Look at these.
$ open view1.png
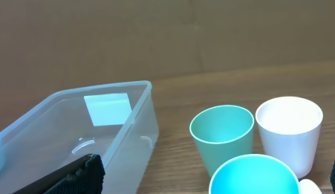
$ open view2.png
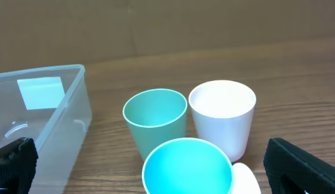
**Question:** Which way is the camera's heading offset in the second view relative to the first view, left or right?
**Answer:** Right

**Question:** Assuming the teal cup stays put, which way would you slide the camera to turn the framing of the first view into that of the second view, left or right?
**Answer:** Right

